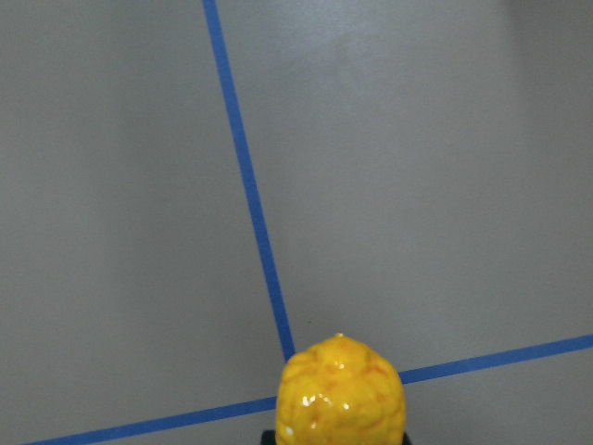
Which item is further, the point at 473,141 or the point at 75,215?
the point at 75,215

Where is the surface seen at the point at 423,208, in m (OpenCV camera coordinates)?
(0.097, -0.010, 0.325)

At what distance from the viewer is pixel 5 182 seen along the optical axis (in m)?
0.344

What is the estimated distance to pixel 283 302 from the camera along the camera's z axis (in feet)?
1.098

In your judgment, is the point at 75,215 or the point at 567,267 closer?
the point at 567,267

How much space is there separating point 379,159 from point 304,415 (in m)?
0.219

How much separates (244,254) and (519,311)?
0.704 feet

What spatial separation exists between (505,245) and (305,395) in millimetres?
234

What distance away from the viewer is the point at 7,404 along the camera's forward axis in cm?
35.2

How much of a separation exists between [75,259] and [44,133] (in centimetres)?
10.4

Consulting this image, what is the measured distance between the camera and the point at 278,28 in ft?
1.068

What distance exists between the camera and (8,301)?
1.142 ft

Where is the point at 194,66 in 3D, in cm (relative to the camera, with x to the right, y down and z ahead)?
(-7.9, -12.0, 33.1)

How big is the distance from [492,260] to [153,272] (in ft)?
0.863

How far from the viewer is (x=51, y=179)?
0.341 m

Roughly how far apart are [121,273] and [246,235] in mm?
106

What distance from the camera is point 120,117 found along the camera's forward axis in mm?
336

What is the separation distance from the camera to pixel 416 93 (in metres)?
0.321

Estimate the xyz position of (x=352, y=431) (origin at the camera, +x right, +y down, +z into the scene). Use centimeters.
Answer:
(1.9, 7.1, 14.4)

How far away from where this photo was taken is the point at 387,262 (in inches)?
12.93
